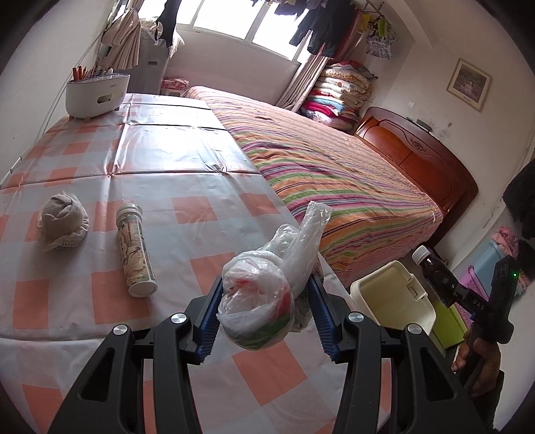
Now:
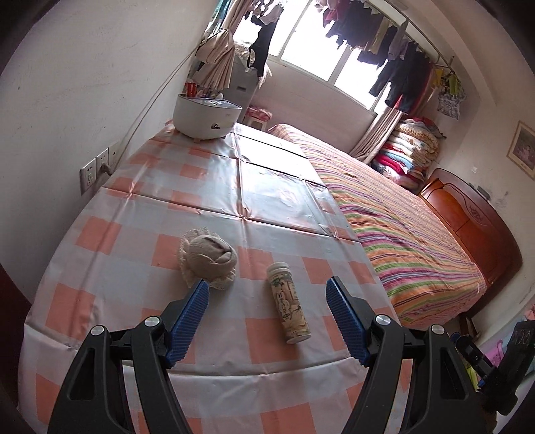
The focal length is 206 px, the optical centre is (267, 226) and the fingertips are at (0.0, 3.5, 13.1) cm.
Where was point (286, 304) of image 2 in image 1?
[123, 248]
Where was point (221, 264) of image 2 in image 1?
[61, 219]
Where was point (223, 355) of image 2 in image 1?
[69, 316]
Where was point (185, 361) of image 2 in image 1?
[41, 327]
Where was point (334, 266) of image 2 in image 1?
[217, 201]
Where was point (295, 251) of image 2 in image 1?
[165, 194]
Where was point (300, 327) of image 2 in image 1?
[135, 272]
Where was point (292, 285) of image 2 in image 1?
[135, 225]
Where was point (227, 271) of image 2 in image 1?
[73, 226]
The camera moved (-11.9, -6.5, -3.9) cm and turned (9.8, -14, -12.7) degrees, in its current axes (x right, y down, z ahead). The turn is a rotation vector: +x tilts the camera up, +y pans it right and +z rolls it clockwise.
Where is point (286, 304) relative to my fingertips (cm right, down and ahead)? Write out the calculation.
In image 1: (123, 248)
Lens distortion: too large to triangulate
Depth ≈ 22.3 cm
Right of the camera ≈ 2.1 cm
Down from the camera ≈ 9.0 cm
Offset = (right, down, depth) - fingertips = (2.1, 9.0, 22.3) - (0.0, 3.5, 13.1) = (2.1, 5.5, 9.2) cm
If I closed now, would that point be between the fingertips? no
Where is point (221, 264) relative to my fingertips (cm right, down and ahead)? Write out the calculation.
In image 1: (61, 219)
Lens distortion: too large to triangulate
Depth ≈ 21.7 cm
Right of the camera = (x - centre x) * depth / focal length = (221 - 267) * 21.7 / 206 = -4.8 cm
Down from the camera = (y - centre y) * depth / focal length = (264 - 226) * 21.7 / 206 = 4.0 cm
Offset = (right, down, depth) - fingertips = (-4.8, 4.0, 21.7) - (0.0, 3.5, 13.1) = (-4.8, 0.5, 8.6) cm
If I closed now, would that point be between the fingertips? no
